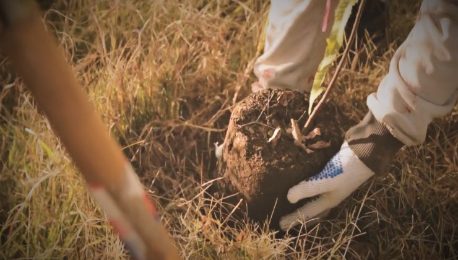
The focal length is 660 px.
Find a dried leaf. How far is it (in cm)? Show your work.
Location: (299, 137)
Edge pixels: (291, 119), (307, 153)
Size in the image = sqrt((307 - 291)^2 + (153 - 119)^2) = 38 px
Real size: about 6.0 cm
Distance from the camera = focal length * real size / size in the image = 660 * 6.0 / 38 = 104.2 cm
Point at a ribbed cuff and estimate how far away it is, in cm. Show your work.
Location: (373, 143)
Edge pixels: (358, 124), (388, 165)
Size in the image = sqrt((388 - 358)^2 + (165 - 124)^2) = 51 px
Real size: about 8.1 cm
Distance from the camera = focal length * real size / size in the image = 660 * 8.1 / 51 = 104.8 cm
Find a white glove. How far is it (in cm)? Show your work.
Location: (327, 187)
Edge pixels: (280, 226), (359, 160)
Size in the image = sqrt((359 - 280)^2 + (226 - 160)^2) = 103 px
Real size: about 16.7 cm
Distance from the camera = focal length * real size / size in the image = 660 * 16.7 / 103 = 107.0 cm
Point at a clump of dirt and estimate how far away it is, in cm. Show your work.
Location: (273, 158)
Edge pixels: (244, 209), (302, 94)
Size in the image = sqrt((302 - 244)^2 + (209 - 94)^2) = 129 px
Real size: about 21.1 cm
Distance from the camera = focal length * real size / size in the image = 660 * 21.1 / 129 = 108.0 cm
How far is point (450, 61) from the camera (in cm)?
93.1
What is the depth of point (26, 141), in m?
1.18
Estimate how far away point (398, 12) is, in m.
1.43
